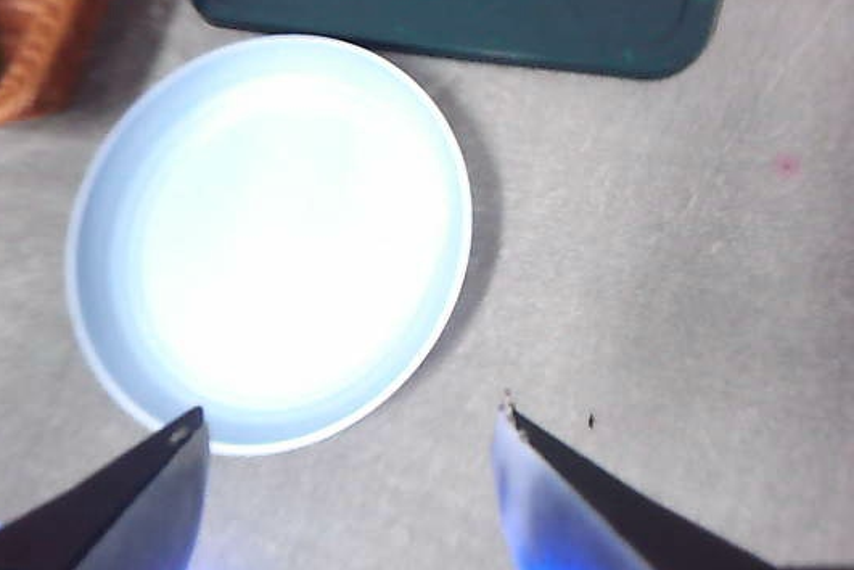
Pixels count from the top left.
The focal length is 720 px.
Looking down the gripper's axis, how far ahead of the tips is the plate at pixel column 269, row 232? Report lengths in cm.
24.1 cm or so.
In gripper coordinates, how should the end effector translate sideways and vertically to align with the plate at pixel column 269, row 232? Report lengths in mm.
The gripper should go 42 mm left and 33 mm down.
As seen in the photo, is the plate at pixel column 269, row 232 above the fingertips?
Yes.
